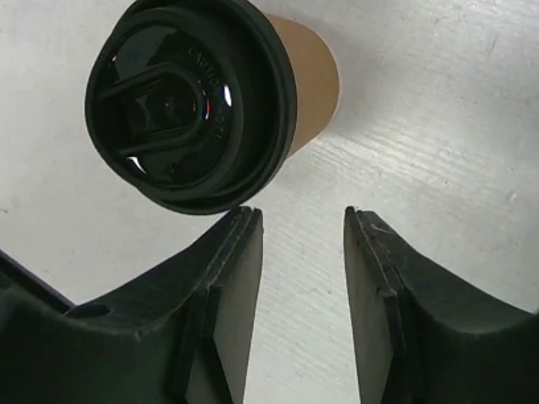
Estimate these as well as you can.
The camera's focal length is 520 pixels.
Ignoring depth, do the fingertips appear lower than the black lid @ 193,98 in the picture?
Yes.
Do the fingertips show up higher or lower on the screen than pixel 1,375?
In the shot, the fingertips appear higher than pixel 1,375.
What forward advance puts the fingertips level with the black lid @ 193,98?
About 4.4 cm along the axis.
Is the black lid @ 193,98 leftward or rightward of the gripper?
Easy: left.
